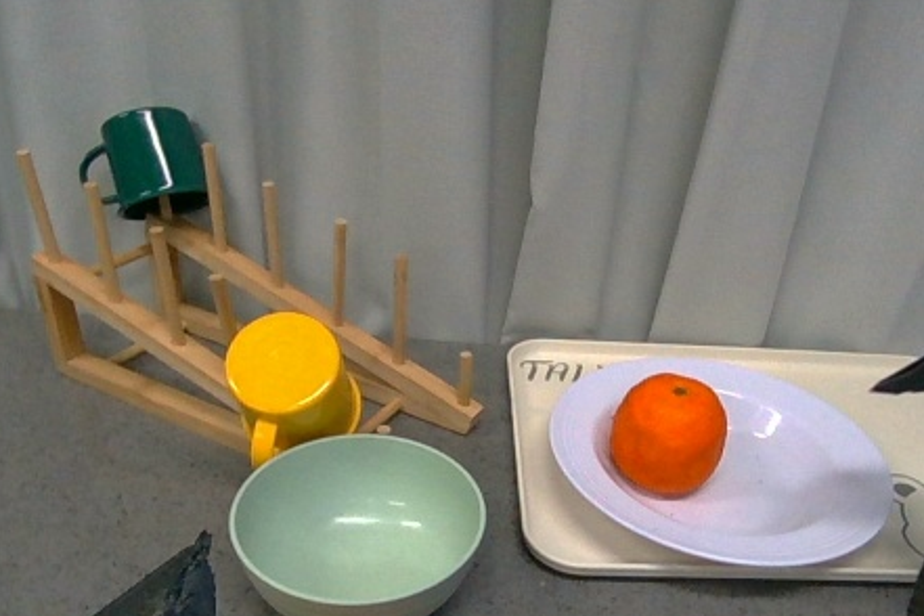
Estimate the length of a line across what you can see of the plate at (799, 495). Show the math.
Actual size: about 22.5 cm
Edge pixels: (554, 414), (888, 510)
Apparent size = sqrt((888 - 554)^2 + (510 - 414)^2) = 348 px
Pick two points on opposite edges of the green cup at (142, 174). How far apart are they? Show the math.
Actual size: about 7.9 cm
Edge pixels: (132, 109), (148, 214)
Apparent size = sqrt((148 - 132)^2 + (214 - 109)^2) = 106 px
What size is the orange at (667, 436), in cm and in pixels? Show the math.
Actual size: about 7.7 cm
Edge pixels: (654, 491), (683, 375)
Apparent size = sqrt((683 - 654)^2 + (491 - 375)^2) = 120 px
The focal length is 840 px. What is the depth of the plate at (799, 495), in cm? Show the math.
Distance = focal length * actual size / apparent size = 840 * 22.5 / 348 = 54.3 cm
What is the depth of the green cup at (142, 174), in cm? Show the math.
Distance = focal length * actual size / apparent size = 840 * 7.9 / 106 = 62.6 cm
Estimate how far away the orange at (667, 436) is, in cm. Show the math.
Distance = focal length * actual size / apparent size = 840 * 7.7 / 120 = 53.9 cm
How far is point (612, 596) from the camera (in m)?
0.489
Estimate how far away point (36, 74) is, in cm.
62.6
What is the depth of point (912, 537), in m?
0.547
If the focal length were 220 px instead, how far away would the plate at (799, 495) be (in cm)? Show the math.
Distance = focal length * actual size / apparent size = 220 * 22.5 / 348 = 14.2 cm
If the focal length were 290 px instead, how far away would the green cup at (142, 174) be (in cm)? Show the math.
Distance = focal length * actual size / apparent size = 290 * 7.9 / 106 = 21.6 cm
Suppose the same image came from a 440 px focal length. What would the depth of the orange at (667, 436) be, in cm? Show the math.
Distance = focal length * actual size / apparent size = 440 * 7.7 / 120 = 28.2 cm
